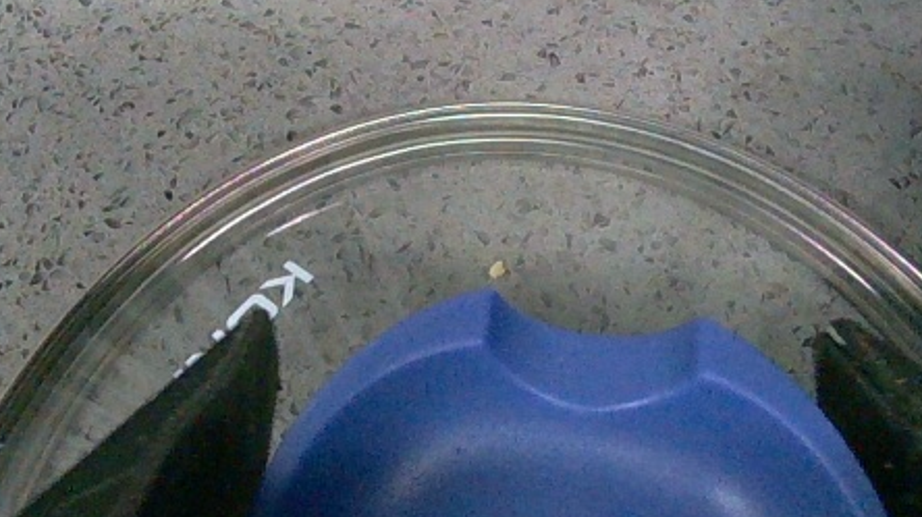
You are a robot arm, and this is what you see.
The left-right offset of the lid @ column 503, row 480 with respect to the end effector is 5 mm to the left.
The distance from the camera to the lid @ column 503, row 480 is 81 mm.
